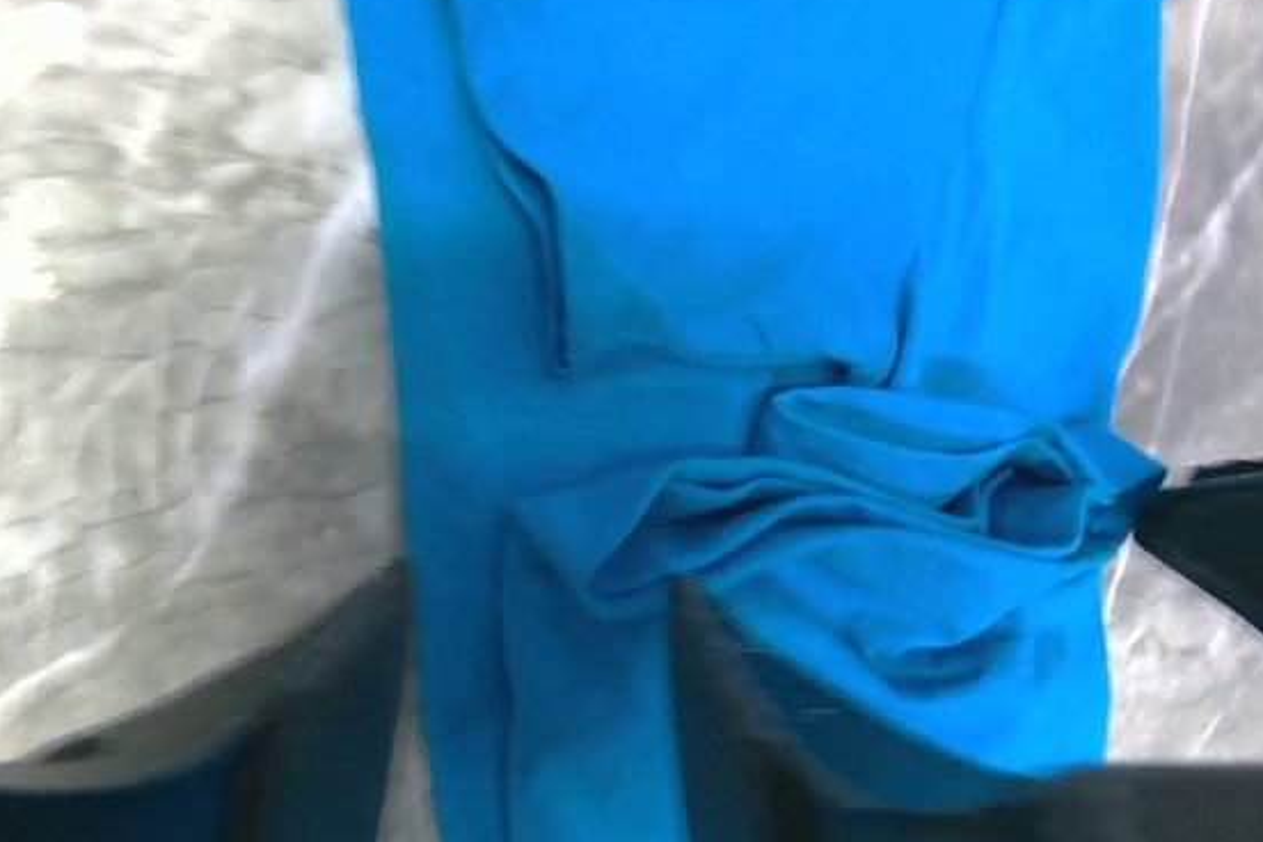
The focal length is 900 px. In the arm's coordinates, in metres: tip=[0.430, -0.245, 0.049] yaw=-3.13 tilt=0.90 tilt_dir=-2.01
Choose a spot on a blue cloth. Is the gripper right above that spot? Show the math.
Blue cloth: pixel (767, 220)
Spot straight below the gripper: (475, 562)
Gap right in the picture ≈ 0.064 m
Gap up in the picture ≈ 0.069 m
Picture right, in the arm's axes = (cos(yaw), sin(yaw)) = (cos(-3.13), sin(-3.13)) = (-1.000, -0.012)
Picture up, in the arm's axes = (-sin(yaw), cos(yaw)) = (0.012, -1.000)
Move = gap right × picture right + gap up × picture up = 0.064 × (-1.000, -0.012) + 0.069 × (0.012, -1.000) = (-0.063, -0.070) m
New position = tip + move = (0.430, -0.245) + (-0.063, -0.070) = (0.367, -0.315) m
Length of the move = √((-0.063)² + (-0.070)²) = 0.094 m
Lined up (within 0.02 m)? 0.094 ≥ 0.02, so no
